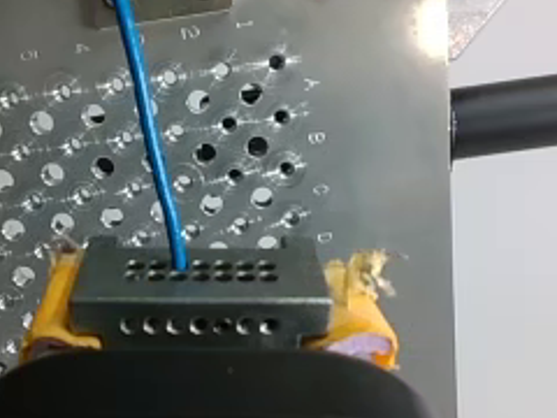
How much distance separates the camera from the connector @ x=193, y=293, in centimetres? Roughly is fine. Say it as you would aloud. twelve centimetres
What's the 3D distance the spot at pixel x=300, y=49 to the connector @ x=193, y=293, in centimetres? Roughly is fine. Say it as you would aloud. seventeen centimetres
From this vantage point, how far off is the spot at pixel x=75, y=128, in centimetres? Roughly is fine. Say it as you would aloud. twenty-six centimetres
How far away from the viewer does the spot at pixel x=495, y=3 sit, in centimetres? Roughly is fine. Say it as you would aloud. twenty-eight centimetres
Can you tell how far the spot at pixel x=184, y=342 is from the camera, in centimetres? Roughly is fine. Say it as you would aloud. twelve centimetres
